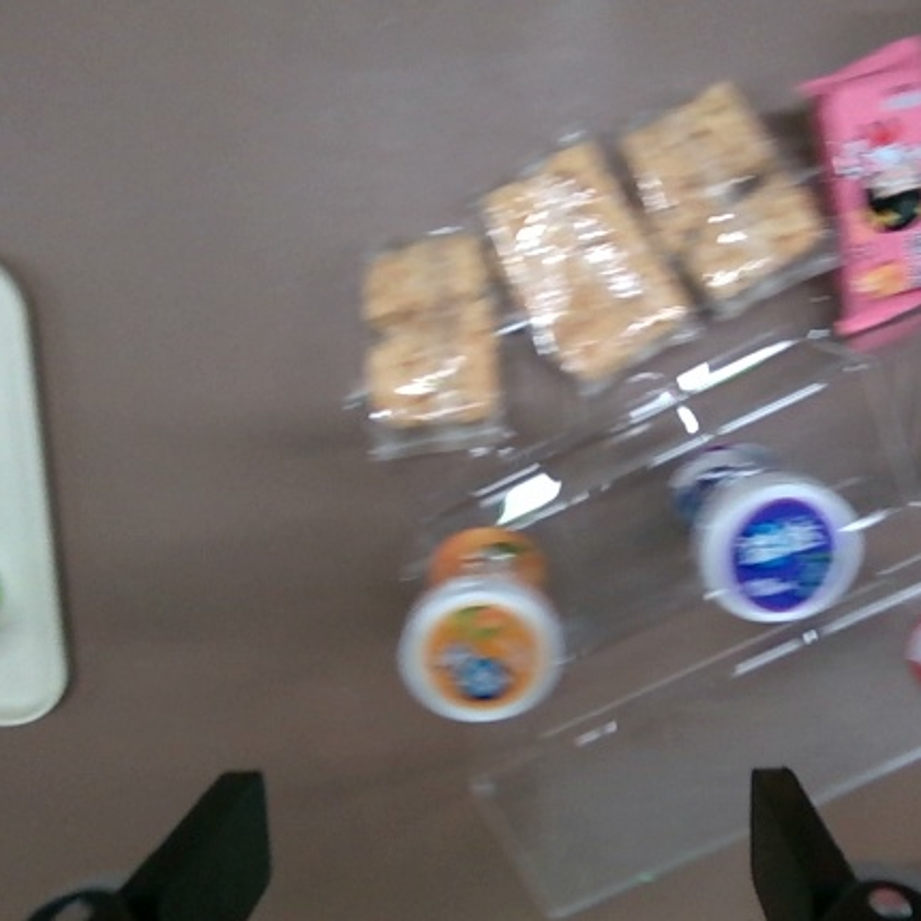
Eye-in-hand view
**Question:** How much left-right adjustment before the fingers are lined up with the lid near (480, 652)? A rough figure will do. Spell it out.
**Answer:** left: twenty-four millimetres

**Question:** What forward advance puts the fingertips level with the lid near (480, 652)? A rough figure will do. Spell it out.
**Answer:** one hundred fifty millimetres

